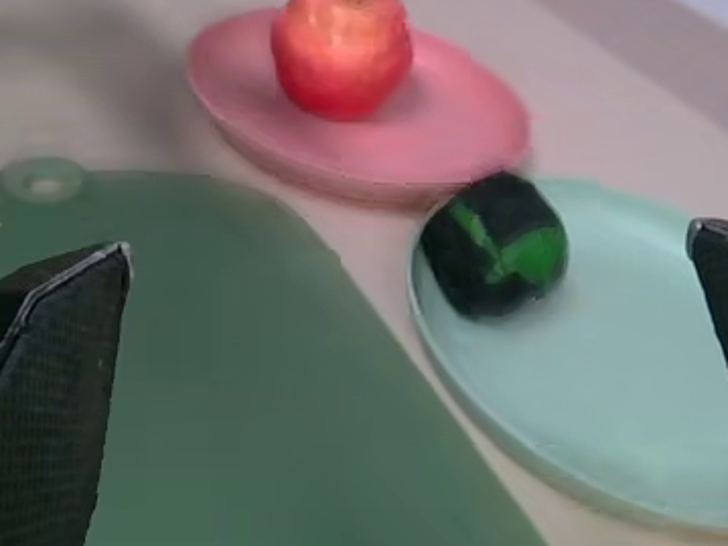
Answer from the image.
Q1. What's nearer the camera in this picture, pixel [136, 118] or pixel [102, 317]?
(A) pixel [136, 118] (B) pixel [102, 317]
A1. B

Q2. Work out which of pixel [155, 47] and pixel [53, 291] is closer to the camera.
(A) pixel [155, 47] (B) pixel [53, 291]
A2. B

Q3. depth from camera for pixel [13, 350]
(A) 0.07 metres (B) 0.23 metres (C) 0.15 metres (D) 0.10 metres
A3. A

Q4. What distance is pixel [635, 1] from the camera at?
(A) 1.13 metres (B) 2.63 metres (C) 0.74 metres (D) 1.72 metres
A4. C

